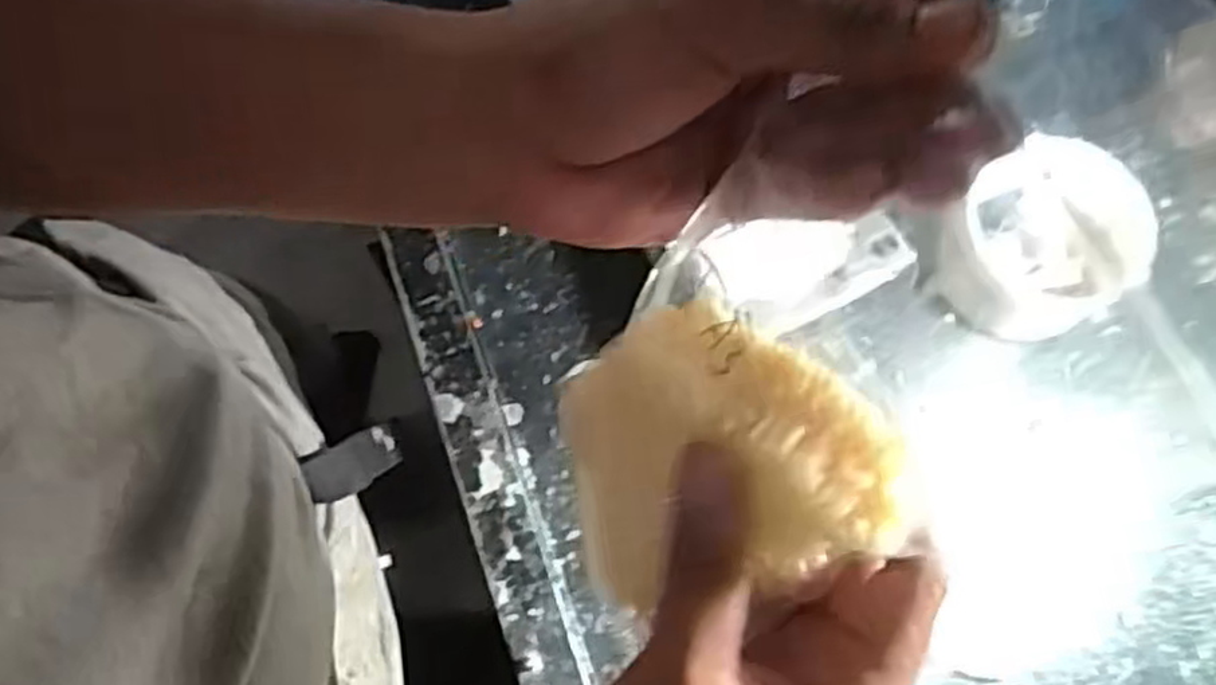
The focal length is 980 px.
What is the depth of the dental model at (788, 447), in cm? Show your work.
Edges: (582, 530), (915, 464)
True size ≈ 9.7 cm
Size in pixels = √((915 - 582)² + (530 - 464)²) = 339 px
Depth = focal length · true size / size in pixels = 980 · 9.7 / 339 = 28.0 cm
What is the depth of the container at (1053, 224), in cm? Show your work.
Edges: (948, 306), (1133, 174)
True size ≈ 12.3 cm
Size in pixels = √((1133 - 948)² + (306 - 174)²) = 227 px
Depth = focal length · true size / size in pixels = 980 · 12.3 / 227 = 53.1 cm
